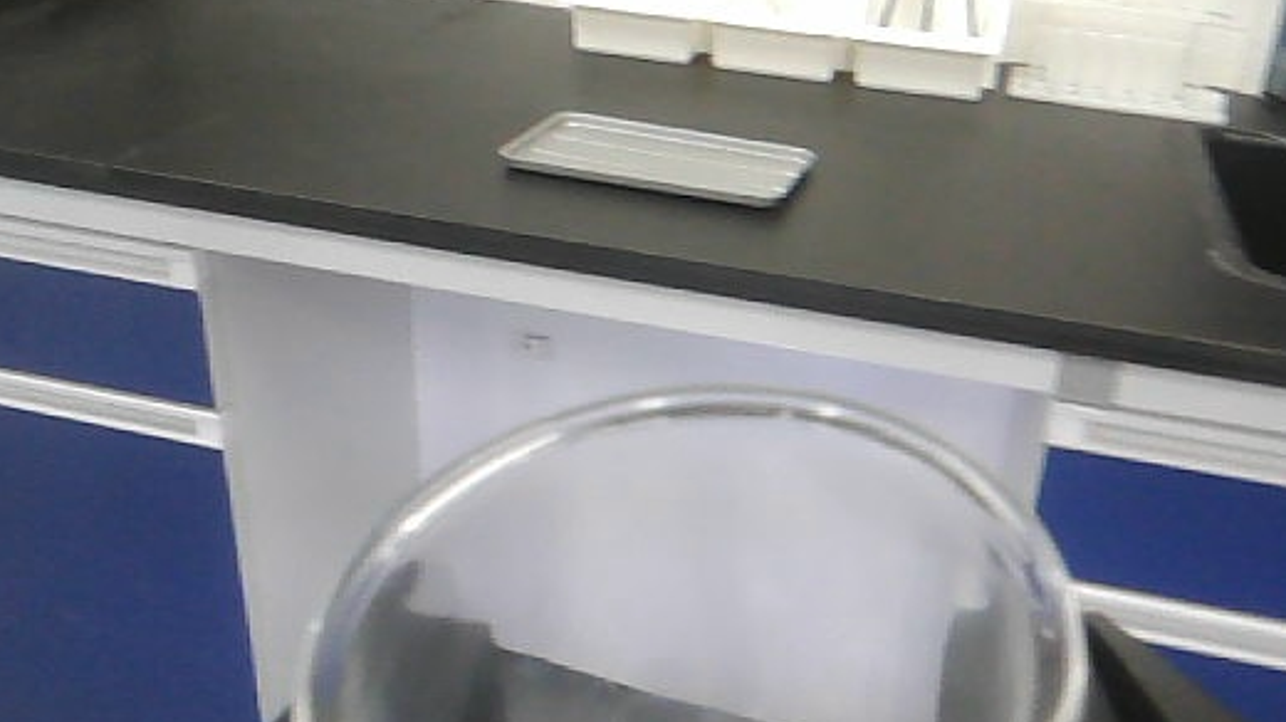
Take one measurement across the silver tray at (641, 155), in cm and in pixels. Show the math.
True size: about 24.3 cm
Edges: (520, 136), (796, 180)
Apparent size = sqrt((796 - 520)^2 + (180 - 136)^2) = 279 px
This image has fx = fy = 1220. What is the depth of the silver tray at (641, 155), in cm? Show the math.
Depth = focal length * true size / apparent size = 1220 * 24.3 / 279 = 106.3 cm
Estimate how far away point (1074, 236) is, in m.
0.937
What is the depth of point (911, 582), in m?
0.115
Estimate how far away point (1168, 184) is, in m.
1.071
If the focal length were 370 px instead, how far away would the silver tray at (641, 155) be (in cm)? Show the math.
Depth = focal length * true size / apparent size = 370 * 24.3 / 279 = 32.2 cm
